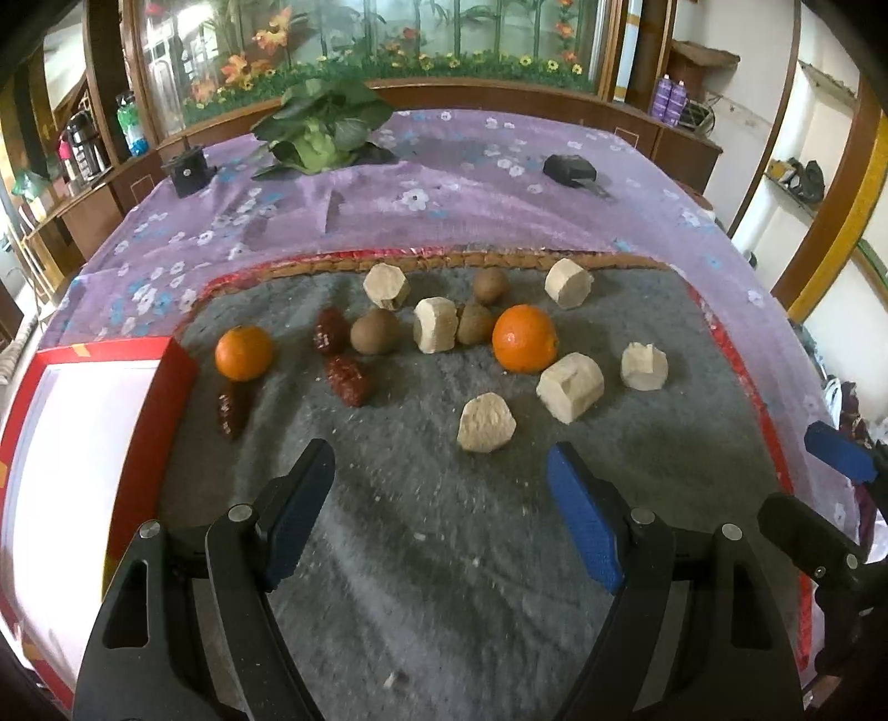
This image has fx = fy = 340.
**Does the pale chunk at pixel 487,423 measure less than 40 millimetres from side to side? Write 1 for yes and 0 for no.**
1

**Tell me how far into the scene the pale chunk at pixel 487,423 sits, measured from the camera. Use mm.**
146 millimetres

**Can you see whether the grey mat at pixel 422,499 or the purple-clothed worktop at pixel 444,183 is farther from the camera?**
the purple-clothed worktop

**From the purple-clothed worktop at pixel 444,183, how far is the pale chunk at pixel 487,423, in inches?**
9 inches

